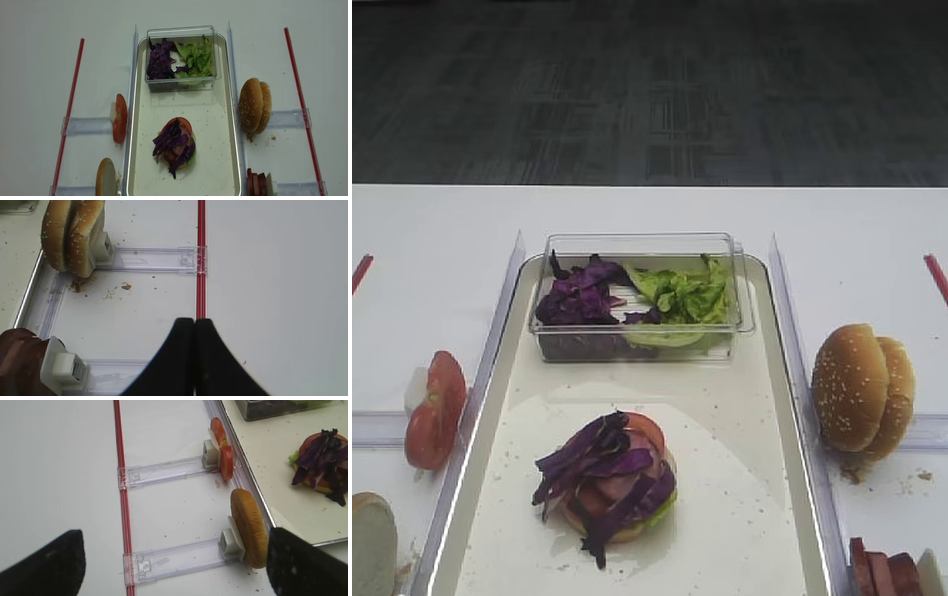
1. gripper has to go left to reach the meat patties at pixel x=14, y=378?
yes
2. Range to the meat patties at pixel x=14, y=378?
25.0 centimetres
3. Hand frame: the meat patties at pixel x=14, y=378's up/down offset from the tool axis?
down by 10.5 centimetres
